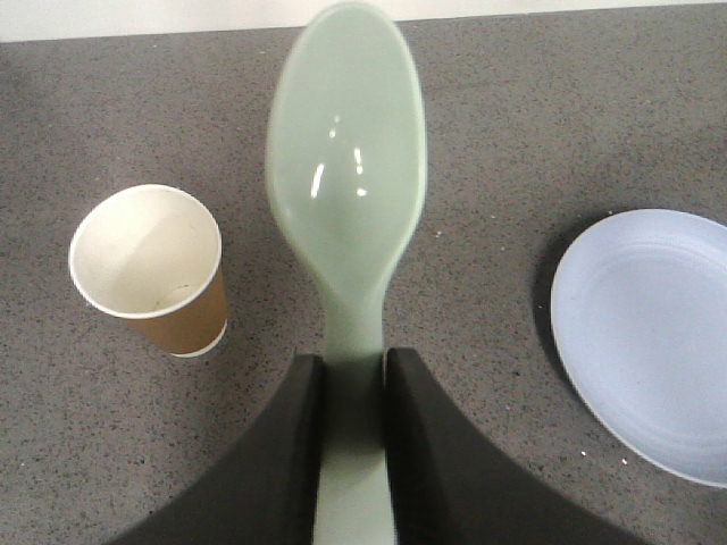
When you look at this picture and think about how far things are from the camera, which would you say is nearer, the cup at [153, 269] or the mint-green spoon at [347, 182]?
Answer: mint-green spoon
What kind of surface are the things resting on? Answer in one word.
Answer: Countertop
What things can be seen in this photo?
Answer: A pale green spoon, a paper cup, a light-coloured plate and dark gripper fingers are in view.
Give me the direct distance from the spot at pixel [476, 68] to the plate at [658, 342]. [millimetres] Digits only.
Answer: 326
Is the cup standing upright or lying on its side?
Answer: The cup is standing upright.
